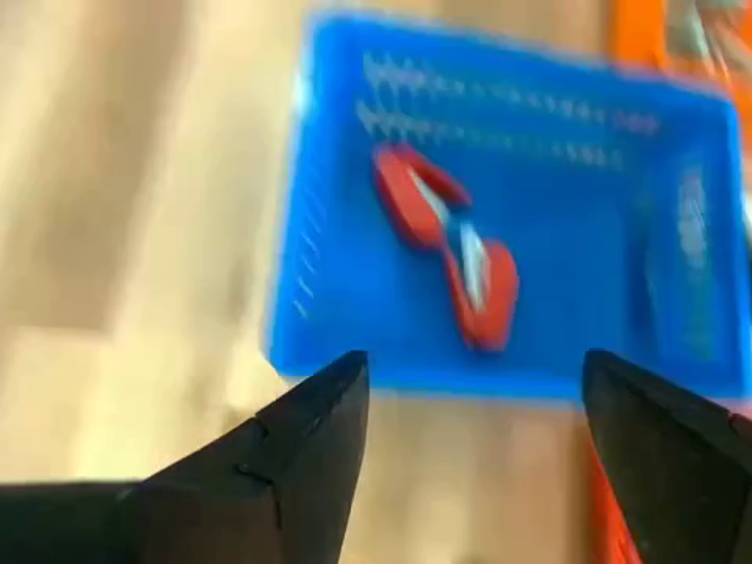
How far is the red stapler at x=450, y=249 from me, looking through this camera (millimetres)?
199

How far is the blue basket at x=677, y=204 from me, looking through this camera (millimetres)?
197

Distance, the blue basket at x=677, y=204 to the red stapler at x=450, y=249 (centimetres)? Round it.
9

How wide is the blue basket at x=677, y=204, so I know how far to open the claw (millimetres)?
152

